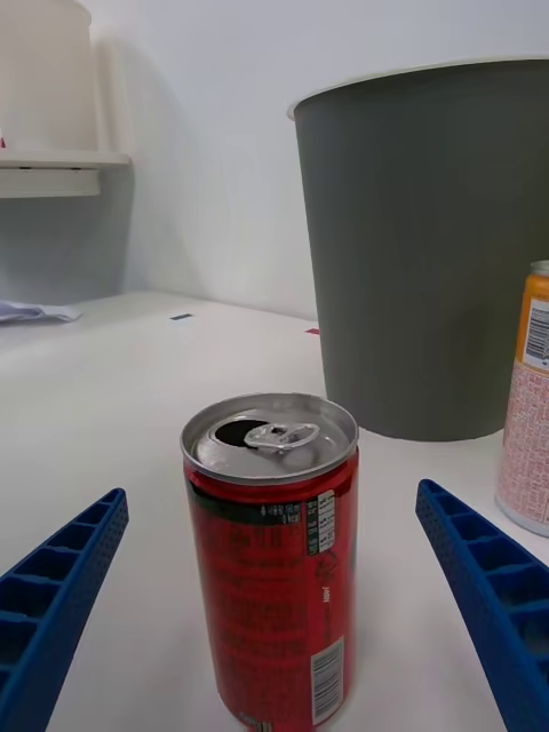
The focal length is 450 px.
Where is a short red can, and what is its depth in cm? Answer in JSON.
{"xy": [275, 559], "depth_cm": 11.7}
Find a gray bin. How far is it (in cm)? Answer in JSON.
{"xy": [423, 252], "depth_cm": 26.5}
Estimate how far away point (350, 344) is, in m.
0.322
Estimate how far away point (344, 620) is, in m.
0.136
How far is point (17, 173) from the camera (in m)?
0.811
